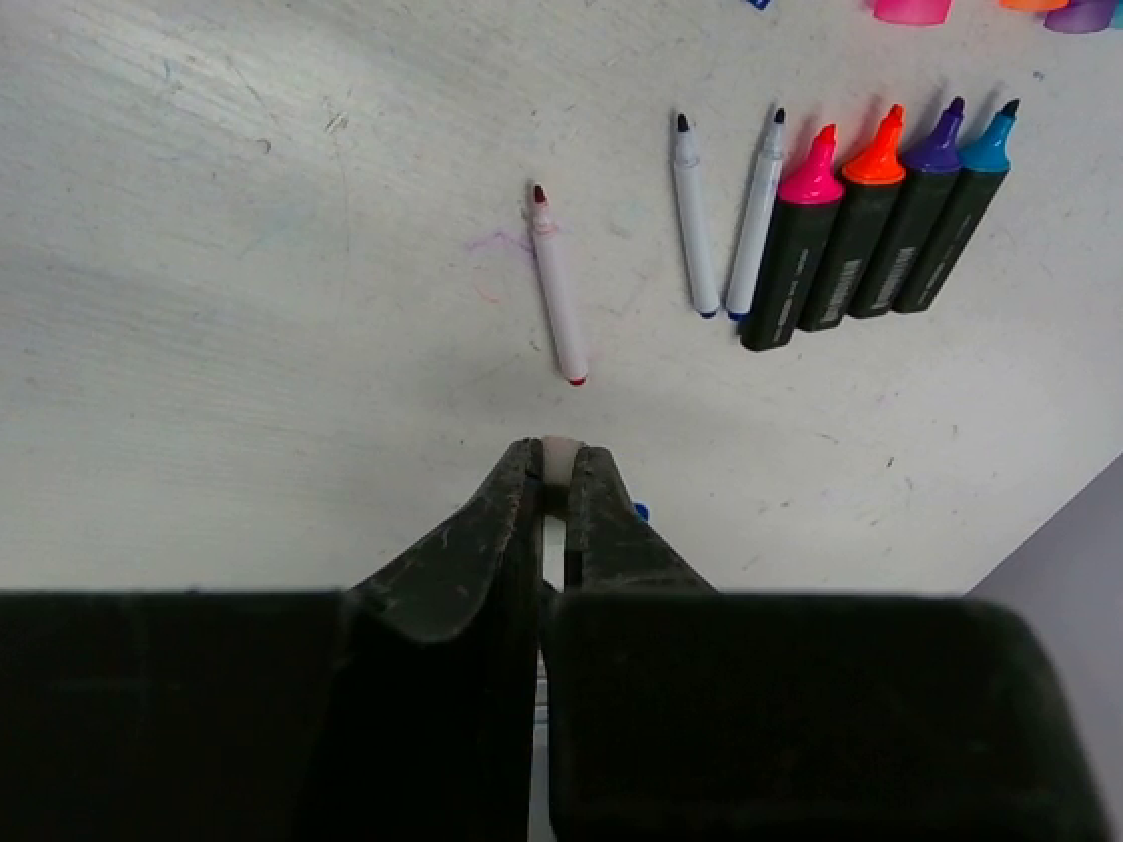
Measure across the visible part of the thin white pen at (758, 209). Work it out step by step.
Real span ~ 8.4 cm
Opposite edges: (734, 319), (781, 109)
Apparent span = sqrt((781 - 734)**2 + (319 - 109)**2) = 215 px
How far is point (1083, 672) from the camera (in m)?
0.646
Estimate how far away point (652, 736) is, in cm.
3.1
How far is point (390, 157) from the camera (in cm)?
22.7
